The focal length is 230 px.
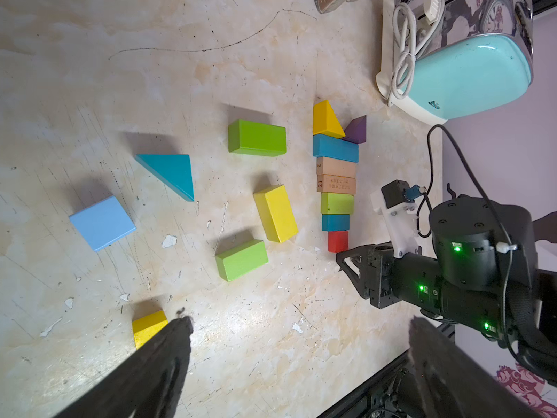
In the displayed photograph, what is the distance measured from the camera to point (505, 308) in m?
0.192

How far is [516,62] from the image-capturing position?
32.2 cm

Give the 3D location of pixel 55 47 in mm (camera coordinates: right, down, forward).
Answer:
(-173, -118, 190)

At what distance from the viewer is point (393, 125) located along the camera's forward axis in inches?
18.40

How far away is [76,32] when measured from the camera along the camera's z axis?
0.197 m

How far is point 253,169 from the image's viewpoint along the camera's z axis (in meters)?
0.289

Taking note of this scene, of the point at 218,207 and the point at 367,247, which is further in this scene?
the point at 367,247

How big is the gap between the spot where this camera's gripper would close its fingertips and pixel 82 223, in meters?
0.174

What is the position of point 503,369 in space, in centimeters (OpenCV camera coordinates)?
(57.8, 38.5, 56.8)

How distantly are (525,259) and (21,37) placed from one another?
414 millimetres

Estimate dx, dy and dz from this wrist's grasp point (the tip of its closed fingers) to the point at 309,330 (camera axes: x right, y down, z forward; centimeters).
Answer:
(3.9, 11.8, 24.7)

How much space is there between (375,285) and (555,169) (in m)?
0.578

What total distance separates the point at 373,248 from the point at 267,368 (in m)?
0.195

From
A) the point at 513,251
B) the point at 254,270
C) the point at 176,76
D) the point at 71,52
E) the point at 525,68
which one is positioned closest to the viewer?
the point at 513,251

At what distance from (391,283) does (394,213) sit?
8.4 cm

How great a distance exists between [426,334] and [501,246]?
15.8cm

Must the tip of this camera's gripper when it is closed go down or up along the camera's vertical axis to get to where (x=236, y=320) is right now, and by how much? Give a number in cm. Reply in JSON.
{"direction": "down", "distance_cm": 7.3}

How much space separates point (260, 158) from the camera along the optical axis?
0.294 meters

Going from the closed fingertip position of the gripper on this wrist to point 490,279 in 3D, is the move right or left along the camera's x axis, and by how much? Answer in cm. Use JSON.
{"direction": "right", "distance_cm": 17.9}

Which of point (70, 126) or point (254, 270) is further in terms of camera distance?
point (254, 270)

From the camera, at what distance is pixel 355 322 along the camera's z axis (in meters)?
0.402

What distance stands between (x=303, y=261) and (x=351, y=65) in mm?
321

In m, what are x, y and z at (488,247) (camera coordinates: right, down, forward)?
(0.176, 0.030, 0.184)

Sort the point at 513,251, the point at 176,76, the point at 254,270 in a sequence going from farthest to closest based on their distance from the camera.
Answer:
the point at 254,270 > the point at 176,76 > the point at 513,251

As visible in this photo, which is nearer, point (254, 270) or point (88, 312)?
point (88, 312)

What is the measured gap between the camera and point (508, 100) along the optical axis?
41.7 centimetres

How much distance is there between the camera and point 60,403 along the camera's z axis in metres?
0.200
